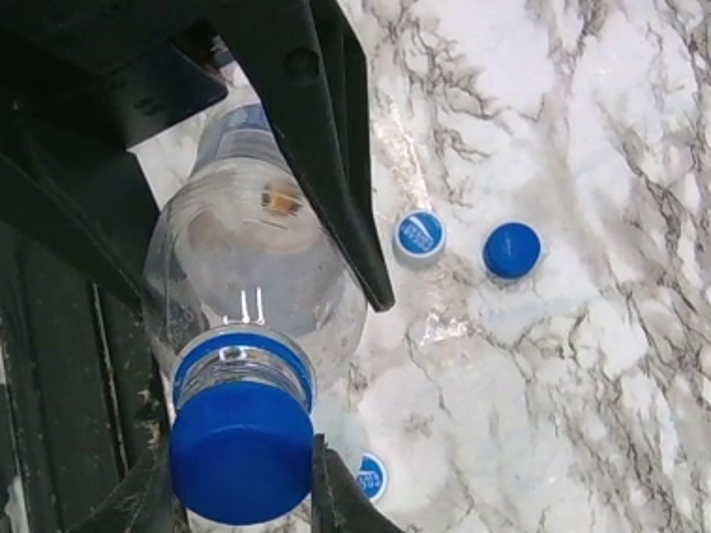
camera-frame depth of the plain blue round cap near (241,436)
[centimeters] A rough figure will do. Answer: Looks like 14 cm.
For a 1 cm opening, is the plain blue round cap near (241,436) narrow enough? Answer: no
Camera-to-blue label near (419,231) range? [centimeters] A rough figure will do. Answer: The blue label near (419,231) sits about 42 cm away.
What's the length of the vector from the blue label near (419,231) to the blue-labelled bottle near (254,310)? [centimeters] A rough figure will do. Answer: Around 26 cm, point to point.
